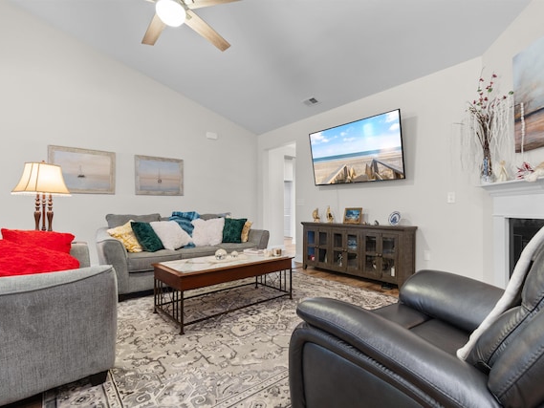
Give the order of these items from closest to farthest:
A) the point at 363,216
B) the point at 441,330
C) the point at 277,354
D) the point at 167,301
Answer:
the point at 441,330
the point at 277,354
the point at 167,301
the point at 363,216

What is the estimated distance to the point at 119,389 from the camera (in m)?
1.47

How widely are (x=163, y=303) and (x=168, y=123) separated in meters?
3.25

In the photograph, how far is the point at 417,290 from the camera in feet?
4.76

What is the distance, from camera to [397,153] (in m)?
3.36

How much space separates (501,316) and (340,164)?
3441mm

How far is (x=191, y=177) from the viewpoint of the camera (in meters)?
4.95

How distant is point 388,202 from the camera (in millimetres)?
3634

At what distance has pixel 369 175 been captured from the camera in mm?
3704

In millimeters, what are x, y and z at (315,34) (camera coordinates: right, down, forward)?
(477, -1861, 3011)

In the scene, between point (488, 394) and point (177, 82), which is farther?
point (177, 82)

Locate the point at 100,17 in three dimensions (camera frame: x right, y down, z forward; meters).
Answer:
(-2.14, -2.34, 3.48)

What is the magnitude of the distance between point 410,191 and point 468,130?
2.92 feet

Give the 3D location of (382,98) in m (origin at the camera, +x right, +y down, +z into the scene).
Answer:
(1.49, -1.41, 3.66)

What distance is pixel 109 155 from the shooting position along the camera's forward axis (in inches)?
165

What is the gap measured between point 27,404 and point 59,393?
0.13m

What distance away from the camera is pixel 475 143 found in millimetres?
2843

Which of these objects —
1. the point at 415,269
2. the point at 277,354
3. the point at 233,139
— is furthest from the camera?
the point at 233,139

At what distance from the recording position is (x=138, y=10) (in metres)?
3.23

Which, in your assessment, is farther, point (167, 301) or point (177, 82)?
point (177, 82)

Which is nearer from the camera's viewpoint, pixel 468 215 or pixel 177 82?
pixel 468 215

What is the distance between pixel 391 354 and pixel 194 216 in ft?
12.7

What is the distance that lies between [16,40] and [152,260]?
340 cm
